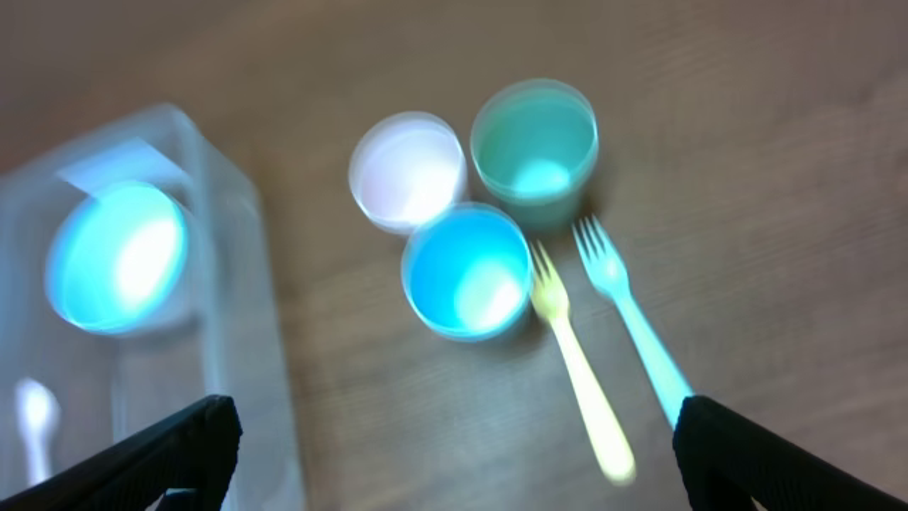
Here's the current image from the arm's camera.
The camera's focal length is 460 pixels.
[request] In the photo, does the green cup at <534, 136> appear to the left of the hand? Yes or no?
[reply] No
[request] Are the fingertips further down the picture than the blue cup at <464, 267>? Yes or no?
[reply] Yes
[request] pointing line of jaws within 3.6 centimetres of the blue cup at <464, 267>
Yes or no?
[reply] No
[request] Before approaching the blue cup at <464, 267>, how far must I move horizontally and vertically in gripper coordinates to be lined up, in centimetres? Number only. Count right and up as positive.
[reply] (0.9, -7.6)
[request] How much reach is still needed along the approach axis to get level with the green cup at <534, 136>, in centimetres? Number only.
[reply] 26.9
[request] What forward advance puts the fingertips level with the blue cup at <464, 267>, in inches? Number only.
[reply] 9.0
